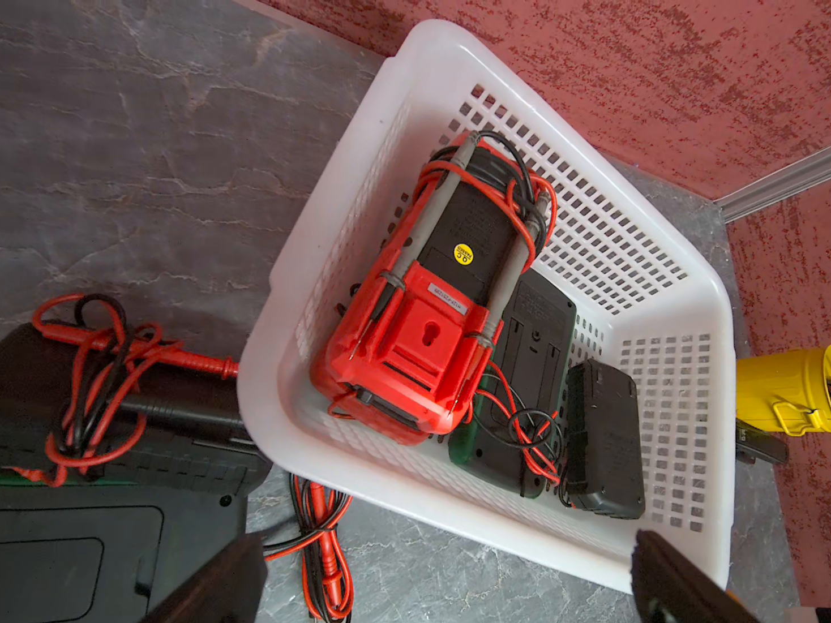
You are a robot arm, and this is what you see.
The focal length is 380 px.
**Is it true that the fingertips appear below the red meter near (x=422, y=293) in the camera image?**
yes

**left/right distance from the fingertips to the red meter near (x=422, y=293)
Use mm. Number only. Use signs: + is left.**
12

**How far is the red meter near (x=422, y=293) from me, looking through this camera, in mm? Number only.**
204

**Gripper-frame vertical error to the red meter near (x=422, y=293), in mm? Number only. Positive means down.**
-15

